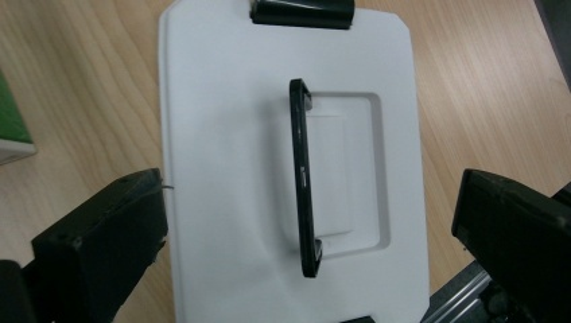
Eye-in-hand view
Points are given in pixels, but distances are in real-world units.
I want to know how far the spot at pixel (383, 276) is from the spot at pixel (445, 140).
=> 0.133 m
Is it the case that the spot at pixel (256, 125) lies farther from the camera than the spot at pixel (467, 257)? (Y/N)
=> N
Need the camera-distance difference: the spot at pixel (445, 140) minus the spot at pixel (383, 276).
=> 0.053 m
